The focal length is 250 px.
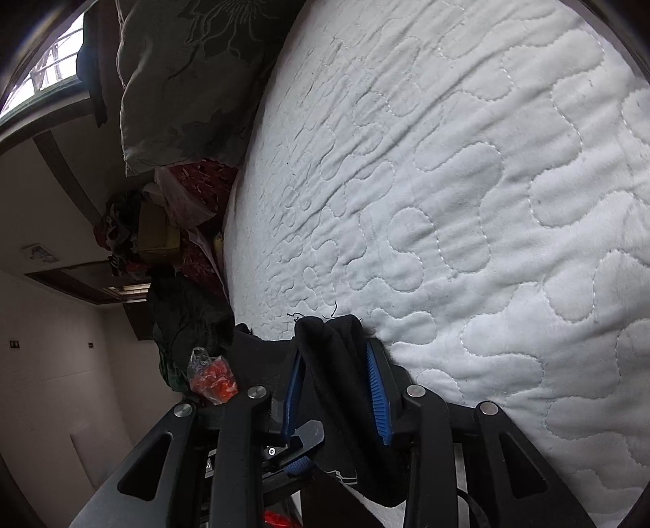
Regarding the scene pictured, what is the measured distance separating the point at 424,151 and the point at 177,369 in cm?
105.2

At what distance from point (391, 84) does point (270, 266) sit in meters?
0.20

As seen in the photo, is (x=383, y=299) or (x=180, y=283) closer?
(x=383, y=299)

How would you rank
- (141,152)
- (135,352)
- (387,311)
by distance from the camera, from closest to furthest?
1. (387,311)
2. (141,152)
3. (135,352)

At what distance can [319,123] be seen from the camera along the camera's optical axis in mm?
135

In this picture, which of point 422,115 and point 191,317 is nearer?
point 422,115

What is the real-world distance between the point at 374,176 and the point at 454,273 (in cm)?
5.6

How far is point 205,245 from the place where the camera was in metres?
0.80

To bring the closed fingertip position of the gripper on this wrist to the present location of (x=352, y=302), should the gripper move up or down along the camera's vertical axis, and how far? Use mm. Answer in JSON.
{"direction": "up", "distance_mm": 24}

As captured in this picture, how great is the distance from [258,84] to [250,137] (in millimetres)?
96

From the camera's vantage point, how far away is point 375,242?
0.354ft

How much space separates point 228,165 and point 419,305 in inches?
19.66

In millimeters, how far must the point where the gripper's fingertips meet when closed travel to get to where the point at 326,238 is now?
63

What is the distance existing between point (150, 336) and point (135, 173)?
3.63 meters

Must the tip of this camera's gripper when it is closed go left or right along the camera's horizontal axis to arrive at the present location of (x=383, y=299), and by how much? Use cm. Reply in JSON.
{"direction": "right", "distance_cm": 2.2}

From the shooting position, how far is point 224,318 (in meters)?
0.73

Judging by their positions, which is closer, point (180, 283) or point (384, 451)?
point (384, 451)

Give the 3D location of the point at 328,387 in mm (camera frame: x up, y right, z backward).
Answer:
(-48, -1, -105)

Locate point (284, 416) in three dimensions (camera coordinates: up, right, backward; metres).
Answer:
(-0.044, -0.015, -0.071)

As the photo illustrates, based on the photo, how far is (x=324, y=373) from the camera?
107mm

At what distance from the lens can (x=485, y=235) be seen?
0.06 m

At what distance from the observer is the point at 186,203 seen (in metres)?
0.68

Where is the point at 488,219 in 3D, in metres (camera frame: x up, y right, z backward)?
(0.018, 0.046, -0.061)

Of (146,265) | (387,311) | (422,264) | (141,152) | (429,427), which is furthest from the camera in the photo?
(146,265)

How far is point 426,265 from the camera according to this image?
0.278 feet

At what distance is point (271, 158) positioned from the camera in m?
0.22

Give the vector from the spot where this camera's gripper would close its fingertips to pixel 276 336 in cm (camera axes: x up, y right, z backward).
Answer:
(-2.5, -5.9, -12.9)
